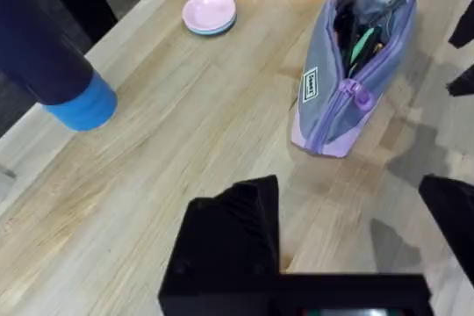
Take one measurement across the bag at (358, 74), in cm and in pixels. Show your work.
Physical span ≈ 9.6 cm
Endpoints: (306, 62), (388, 82)
Span in pixels = √((388 − 306)² + (82 − 62)²) = 84 px
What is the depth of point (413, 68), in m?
0.430
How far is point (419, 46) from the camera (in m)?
0.446
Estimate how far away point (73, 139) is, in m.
0.411
